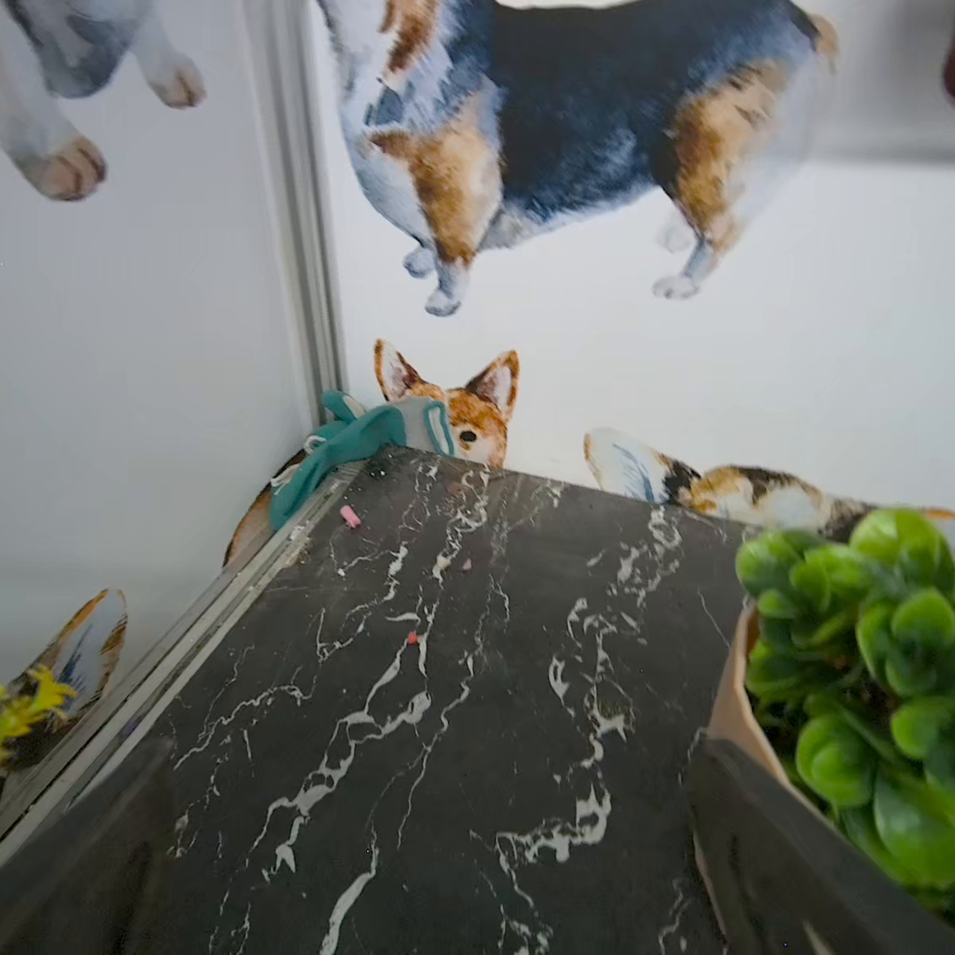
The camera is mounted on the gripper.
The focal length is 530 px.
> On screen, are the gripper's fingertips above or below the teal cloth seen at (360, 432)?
below
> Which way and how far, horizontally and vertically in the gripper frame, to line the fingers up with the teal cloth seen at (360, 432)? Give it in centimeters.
7.8 centimeters left and 11.5 centimeters down
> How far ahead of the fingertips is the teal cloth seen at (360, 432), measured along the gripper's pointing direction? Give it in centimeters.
about 40.7 centimeters
